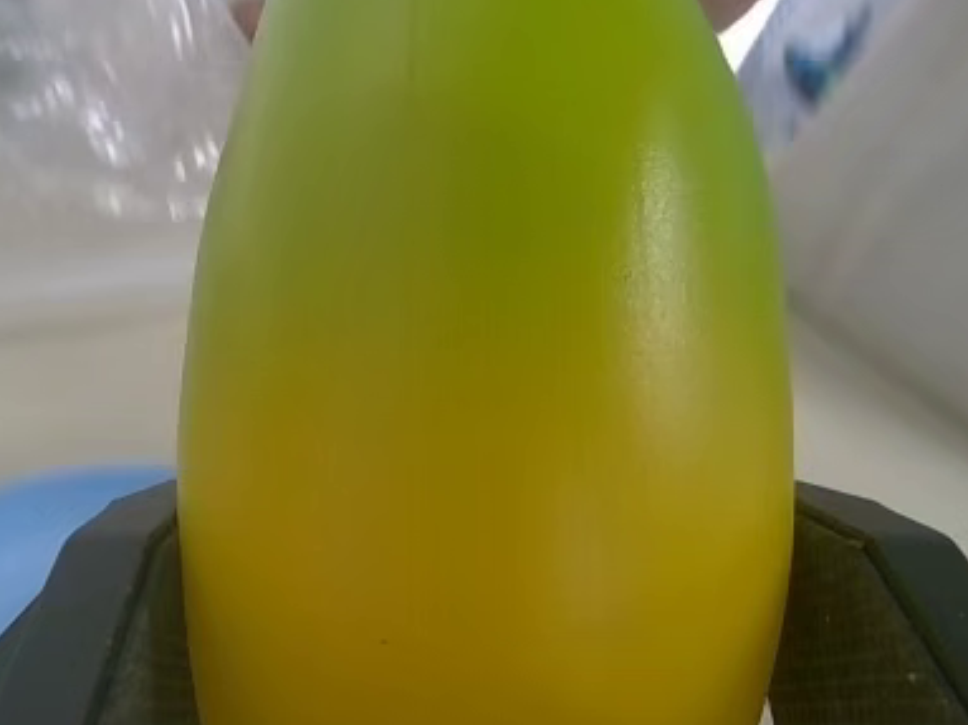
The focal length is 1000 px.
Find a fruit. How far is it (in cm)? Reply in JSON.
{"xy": [486, 468], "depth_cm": 6.6}
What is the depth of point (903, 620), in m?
0.069
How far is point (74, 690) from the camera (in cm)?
6.3
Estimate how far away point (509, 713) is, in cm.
6.7
